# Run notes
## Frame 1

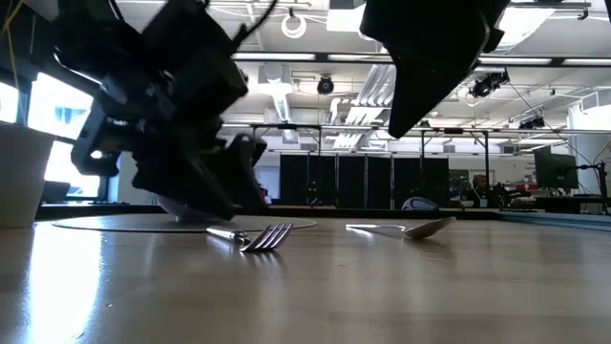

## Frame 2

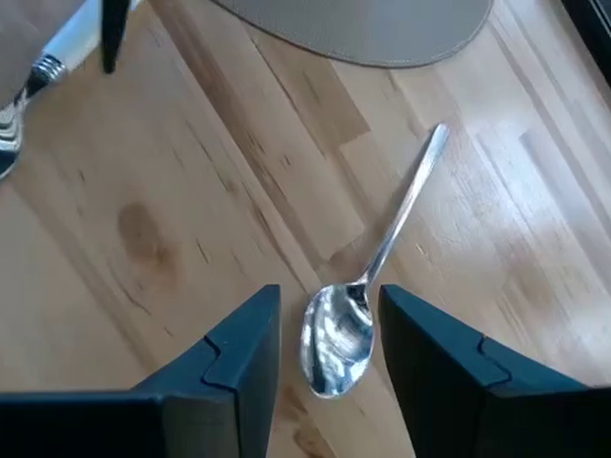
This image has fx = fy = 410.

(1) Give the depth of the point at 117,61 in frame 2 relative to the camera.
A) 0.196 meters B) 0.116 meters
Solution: A
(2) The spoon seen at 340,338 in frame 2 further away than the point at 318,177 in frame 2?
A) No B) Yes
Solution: A
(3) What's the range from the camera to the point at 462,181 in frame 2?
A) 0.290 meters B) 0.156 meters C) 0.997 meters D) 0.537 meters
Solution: A
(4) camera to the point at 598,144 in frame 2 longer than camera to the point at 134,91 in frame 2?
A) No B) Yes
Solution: B
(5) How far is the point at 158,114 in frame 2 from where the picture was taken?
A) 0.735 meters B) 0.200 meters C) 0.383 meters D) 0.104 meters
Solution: B
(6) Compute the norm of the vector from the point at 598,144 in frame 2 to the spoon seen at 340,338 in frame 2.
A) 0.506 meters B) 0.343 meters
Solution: B
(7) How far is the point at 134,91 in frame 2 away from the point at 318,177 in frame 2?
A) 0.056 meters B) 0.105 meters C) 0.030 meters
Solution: B
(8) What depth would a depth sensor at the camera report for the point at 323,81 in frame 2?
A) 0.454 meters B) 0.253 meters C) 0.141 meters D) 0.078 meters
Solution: B
